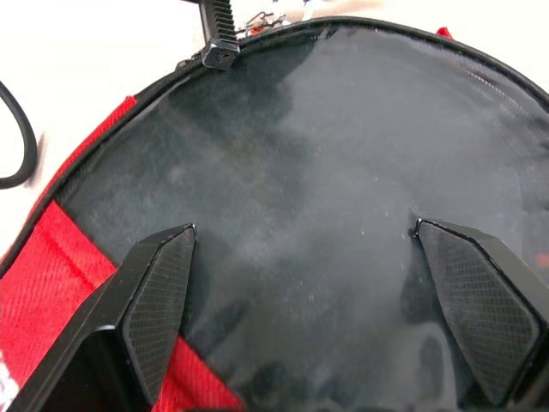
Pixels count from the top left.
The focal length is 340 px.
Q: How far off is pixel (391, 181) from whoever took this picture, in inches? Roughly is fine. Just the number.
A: 5
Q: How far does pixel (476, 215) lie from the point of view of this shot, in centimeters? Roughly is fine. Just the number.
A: 11
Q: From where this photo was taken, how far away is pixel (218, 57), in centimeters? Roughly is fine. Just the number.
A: 13
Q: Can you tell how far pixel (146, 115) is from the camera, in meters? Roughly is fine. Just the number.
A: 0.12
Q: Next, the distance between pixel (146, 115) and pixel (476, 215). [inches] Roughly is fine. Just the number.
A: 5
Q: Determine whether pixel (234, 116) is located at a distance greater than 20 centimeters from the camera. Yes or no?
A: no
